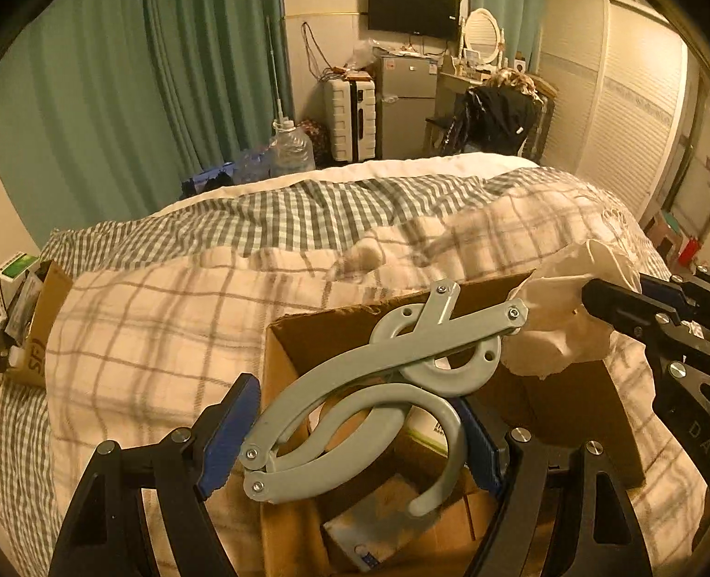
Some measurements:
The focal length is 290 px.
What depth would a depth sensor at the camera report for the surface at (x=162, y=95)?
The camera is 129.5 centimeters from the surface at (x=162, y=95).
What's the extra depth of the surface at (x=230, y=272) beyond the surface at (x=215, y=391)?
The surface at (x=230, y=272) is farther by 7.9 centimeters.
Tell me if the surface at (x=502, y=319) is nearer to the camera than 4 centimeters. (yes/no)
No.
which one closer to camera, the surface at (x=426, y=483) or the surface at (x=344, y=250)?
That would be the surface at (x=426, y=483).
Between the surface at (x=344, y=250) and the surface at (x=162, y=95), what's the distance?
It's about 209.7 centimeters.
